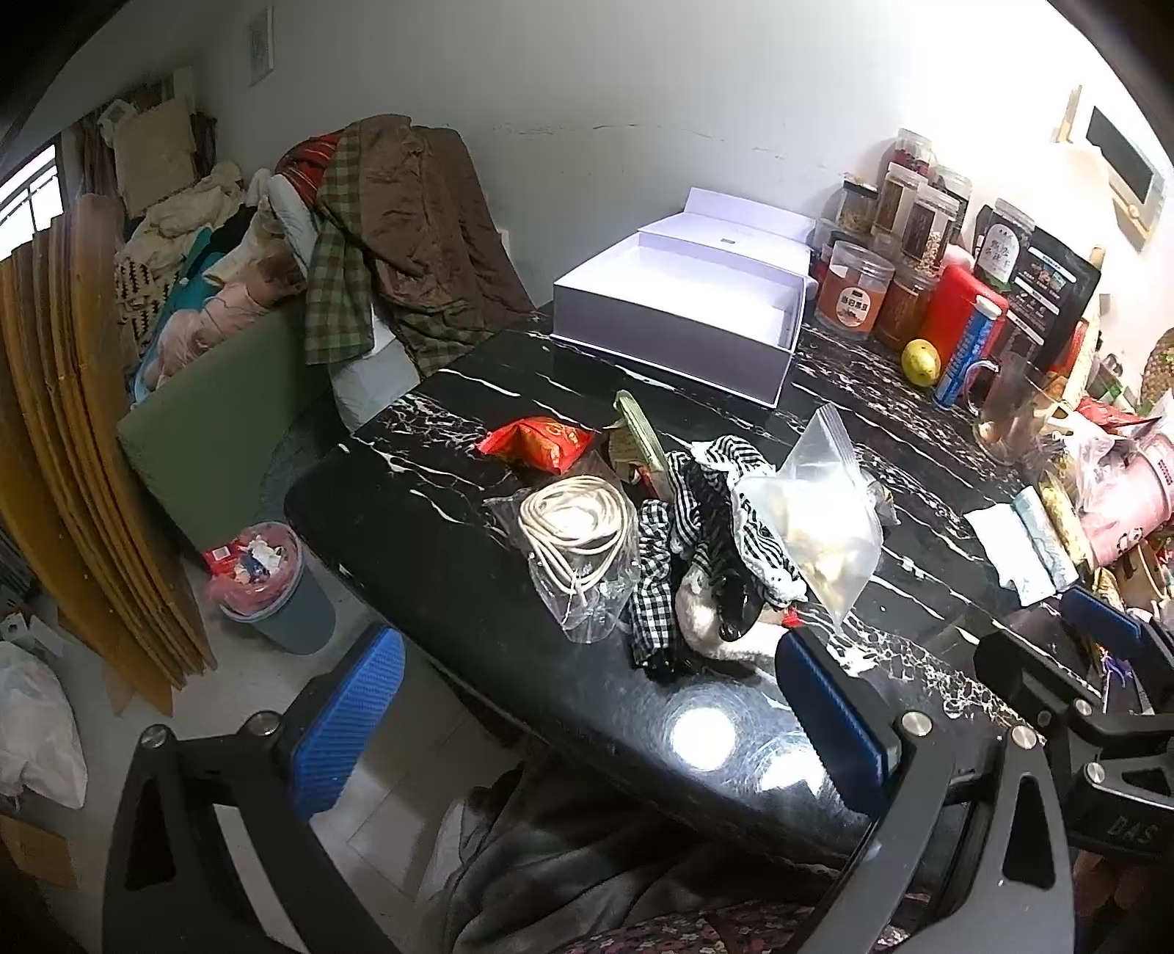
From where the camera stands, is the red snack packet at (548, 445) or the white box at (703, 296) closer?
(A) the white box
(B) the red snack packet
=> B
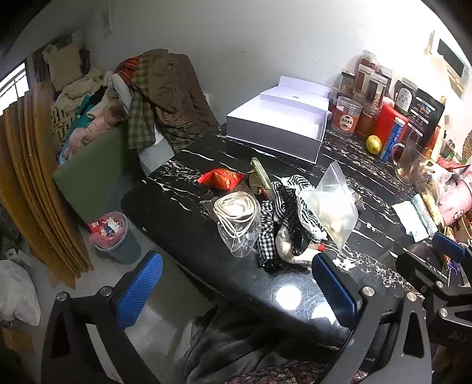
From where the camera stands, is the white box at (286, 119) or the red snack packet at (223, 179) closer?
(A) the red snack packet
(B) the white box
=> A
